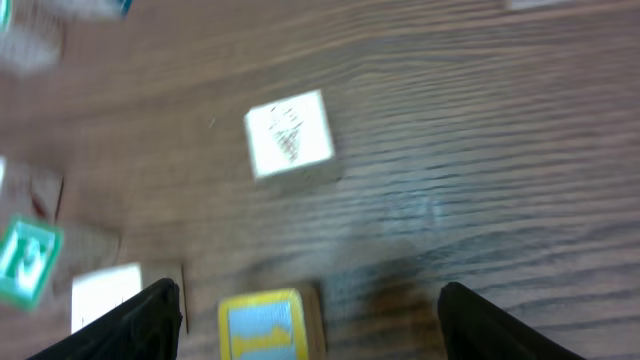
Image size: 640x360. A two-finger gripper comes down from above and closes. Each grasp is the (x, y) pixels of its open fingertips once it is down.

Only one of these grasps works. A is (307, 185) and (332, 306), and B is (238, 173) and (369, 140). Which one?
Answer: B

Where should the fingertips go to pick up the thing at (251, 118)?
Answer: [[246, 170], [358, 137]]

